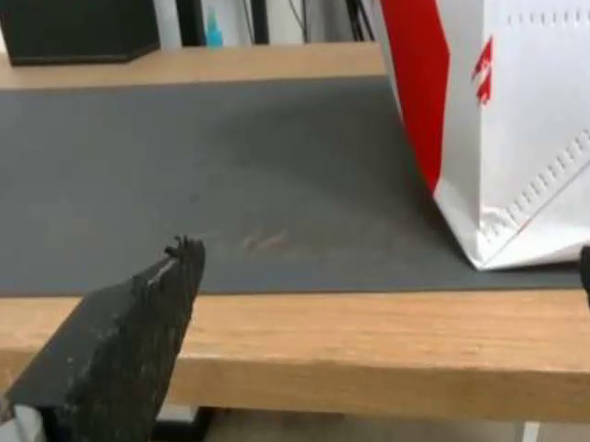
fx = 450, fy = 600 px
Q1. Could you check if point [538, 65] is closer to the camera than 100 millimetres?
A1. No

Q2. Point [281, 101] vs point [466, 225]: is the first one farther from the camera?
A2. Yes

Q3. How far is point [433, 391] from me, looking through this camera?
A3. 203 millimetres

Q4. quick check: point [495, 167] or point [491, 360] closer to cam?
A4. Point [491, 360]

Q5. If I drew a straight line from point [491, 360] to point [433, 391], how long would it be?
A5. 29 millimetres

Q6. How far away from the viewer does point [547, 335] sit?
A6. 206 millimetres

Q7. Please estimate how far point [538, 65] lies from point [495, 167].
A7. 42 millimetres

